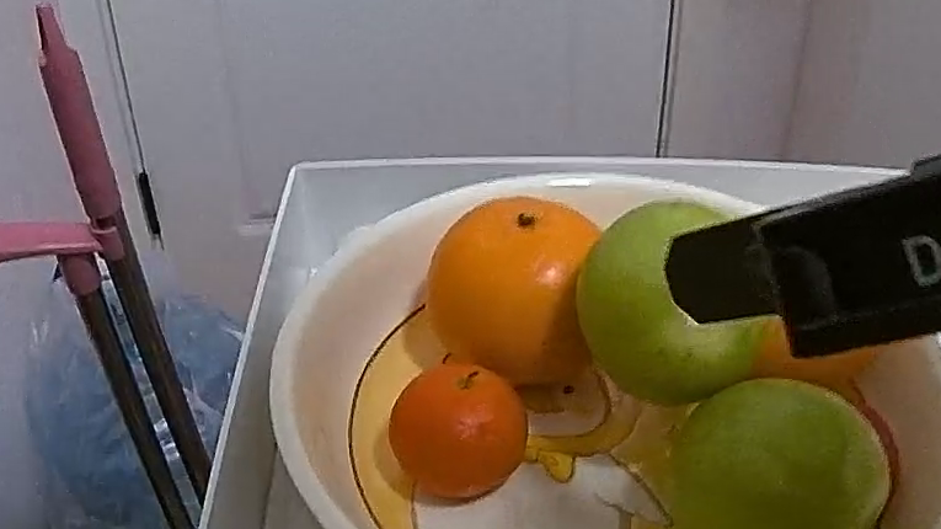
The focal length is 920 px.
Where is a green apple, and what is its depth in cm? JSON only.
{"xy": [666, 357], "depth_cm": 21.9}
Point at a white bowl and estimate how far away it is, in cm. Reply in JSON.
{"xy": [365, 290], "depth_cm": 29.1}
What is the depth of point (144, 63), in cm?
118.4
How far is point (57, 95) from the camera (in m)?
0.39
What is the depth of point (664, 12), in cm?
114.5
